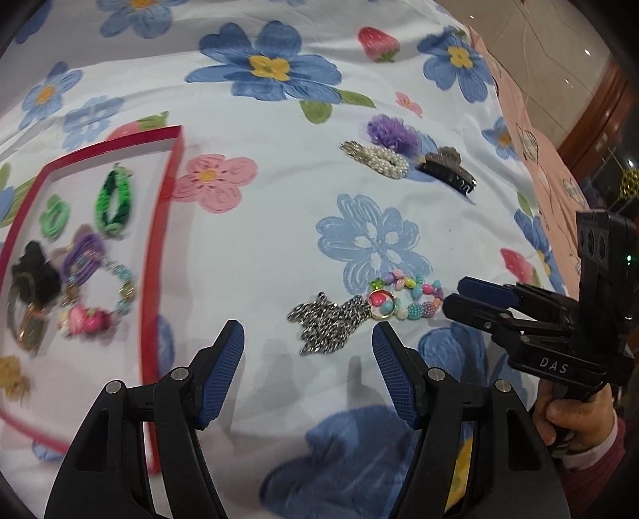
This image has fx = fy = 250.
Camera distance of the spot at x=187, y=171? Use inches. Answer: 8.1 in
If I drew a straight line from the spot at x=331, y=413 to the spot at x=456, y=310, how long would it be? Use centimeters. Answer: 10.8 cm
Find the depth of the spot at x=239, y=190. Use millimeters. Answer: 207 mm
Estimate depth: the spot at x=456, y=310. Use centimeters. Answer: 14.8 cm
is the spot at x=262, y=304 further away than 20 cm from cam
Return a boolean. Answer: false
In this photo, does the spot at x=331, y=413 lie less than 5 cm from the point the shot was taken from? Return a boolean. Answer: false
